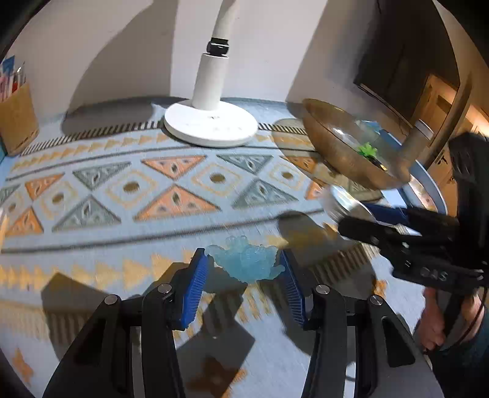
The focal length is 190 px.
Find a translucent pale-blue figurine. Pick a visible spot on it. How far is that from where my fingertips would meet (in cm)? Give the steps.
Where the fingertips would meet: pixel (242, 253), depth ≈ 13.1 cm
Translucent pale-blue figurine: pixel (248, 260), depth ≈ 11.4 cm
Forward = object depth - fingertip depth = 11.4 - 13.1 = -1.7 cm
Right of the fingertips ≈ 0.4 cm
Down from the fingertips ≈ 0.0 cm
Total distance = √(forward² + right² + down²) = √((-1.7)² + 0.4² + 0.0²) = 1.7 cm
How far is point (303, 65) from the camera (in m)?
0.332
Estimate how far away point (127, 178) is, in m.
0.180
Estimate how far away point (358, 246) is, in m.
0.202
